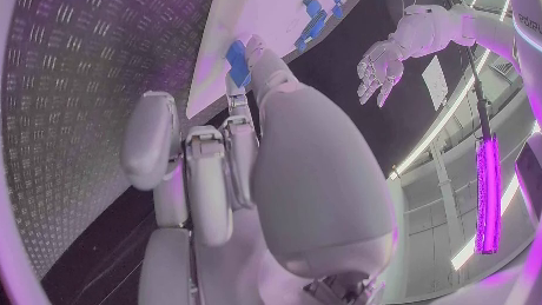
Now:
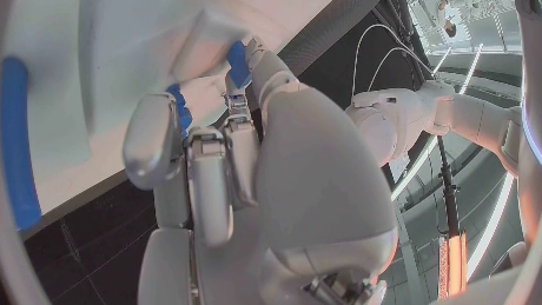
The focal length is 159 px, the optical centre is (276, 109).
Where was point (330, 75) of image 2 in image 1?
[376, 8]
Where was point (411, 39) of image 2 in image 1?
out of view
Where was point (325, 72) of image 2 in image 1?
[372, 5]
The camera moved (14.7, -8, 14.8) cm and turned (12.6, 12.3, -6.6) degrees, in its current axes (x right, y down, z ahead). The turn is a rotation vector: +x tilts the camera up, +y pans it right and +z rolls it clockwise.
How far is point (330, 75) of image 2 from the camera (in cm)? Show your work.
Match in image 1: (376, 8)
Lens distortion: too large to triangulate
Estimated depth ≈ 66.4 cm
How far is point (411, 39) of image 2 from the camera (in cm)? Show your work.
Match in image 1: out of view, so can't triangulate
Estimated depth ≈ 49.7 cm
